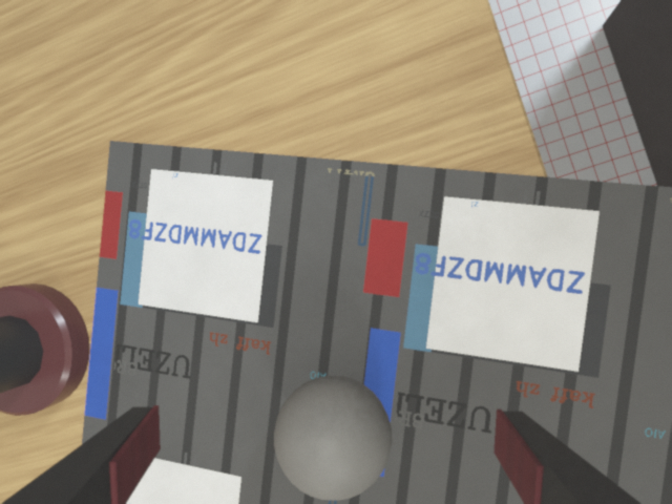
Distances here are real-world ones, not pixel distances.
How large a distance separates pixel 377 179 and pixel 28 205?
0.253 meters

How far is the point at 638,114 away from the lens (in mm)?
971

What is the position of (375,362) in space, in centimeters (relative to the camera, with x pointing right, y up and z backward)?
(2.5, -6.9, -32.1)

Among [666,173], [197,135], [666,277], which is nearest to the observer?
[666,277]

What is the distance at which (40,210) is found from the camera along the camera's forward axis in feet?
1.211

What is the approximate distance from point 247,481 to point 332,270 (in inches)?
5.95

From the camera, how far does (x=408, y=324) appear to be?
0.316 metres

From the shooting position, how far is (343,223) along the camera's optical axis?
0.324m

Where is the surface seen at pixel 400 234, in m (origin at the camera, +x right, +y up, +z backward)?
(0.040, 0.011, -0.317)

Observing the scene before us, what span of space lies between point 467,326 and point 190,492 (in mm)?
217

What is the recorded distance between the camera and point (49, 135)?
36.7 centimetres

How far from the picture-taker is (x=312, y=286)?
0.328 metres

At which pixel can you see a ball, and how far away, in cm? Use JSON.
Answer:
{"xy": [333, 438], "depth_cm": 26.1}

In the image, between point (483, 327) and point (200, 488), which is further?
point (200, 488)

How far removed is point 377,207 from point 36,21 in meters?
0.280

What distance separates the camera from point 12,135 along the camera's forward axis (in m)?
0.373

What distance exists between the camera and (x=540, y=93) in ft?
3.382
